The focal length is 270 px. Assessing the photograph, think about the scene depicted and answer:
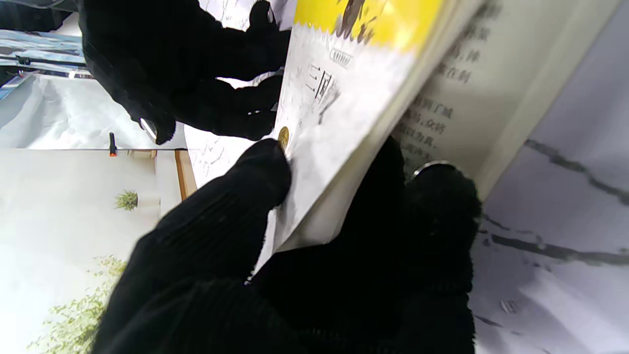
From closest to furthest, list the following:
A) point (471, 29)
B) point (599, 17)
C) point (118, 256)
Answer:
point (599, 17), point (471, 29), point (118, 256)

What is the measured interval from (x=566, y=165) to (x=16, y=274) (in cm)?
91.0

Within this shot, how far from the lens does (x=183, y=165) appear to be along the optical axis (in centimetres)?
103.6

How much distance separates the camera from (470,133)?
8.8 centimetres

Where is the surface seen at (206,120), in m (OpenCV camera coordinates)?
(-0.072, -0.048, 0.197)

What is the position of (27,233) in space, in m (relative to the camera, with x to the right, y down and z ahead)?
(-0.717, 0.124, 0.682)

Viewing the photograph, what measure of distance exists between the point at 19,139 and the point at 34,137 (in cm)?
7.8

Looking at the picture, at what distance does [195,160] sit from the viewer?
681 millimetres

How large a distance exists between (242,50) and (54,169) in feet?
3.430

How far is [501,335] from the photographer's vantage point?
0.084 meters

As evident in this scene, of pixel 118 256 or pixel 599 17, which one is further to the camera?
pixel 118 256

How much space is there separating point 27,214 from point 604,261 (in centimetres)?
106.9

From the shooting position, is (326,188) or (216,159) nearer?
(326,188)

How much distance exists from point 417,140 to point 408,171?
13 mm

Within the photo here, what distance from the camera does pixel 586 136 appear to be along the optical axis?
0.064m

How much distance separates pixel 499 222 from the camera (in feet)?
0.271

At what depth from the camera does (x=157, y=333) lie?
0.155 feet

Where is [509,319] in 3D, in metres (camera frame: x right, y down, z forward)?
(0.063, 0.041, 0.082)

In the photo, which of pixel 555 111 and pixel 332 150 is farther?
pixel 332 150

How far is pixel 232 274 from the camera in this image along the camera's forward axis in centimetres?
6.7

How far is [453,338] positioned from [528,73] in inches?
2.90

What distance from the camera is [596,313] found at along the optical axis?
64 millimetres

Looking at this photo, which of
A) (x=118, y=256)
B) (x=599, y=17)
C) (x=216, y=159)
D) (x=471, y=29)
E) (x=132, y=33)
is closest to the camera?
(x=599, y=17)
